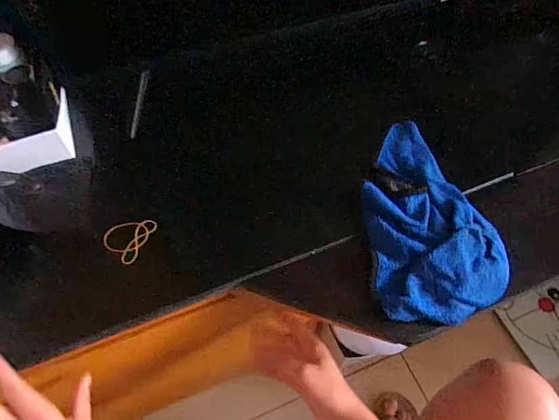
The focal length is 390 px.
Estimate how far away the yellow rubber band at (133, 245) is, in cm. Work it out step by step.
Edge pixels: (152, 220), (122, 264)
Physical span ~ 6.3 cm
Span in the image = sqrt((152 - 122)**2 + (264 - 220)**2) = 53 px
Depth = focal length * physical span / span in the image = 390 * 6.3 / 53 = 46.4 cm
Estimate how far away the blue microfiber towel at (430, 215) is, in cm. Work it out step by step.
Edge pixels: (412, 121), (412, 322)
Physical span ~ 23.8 cm
Span in the image = 322 - 121 = 201 px
Depth = focal length * physical span / span in the image = 390 * 23.8 / 201 = 46.2 cm
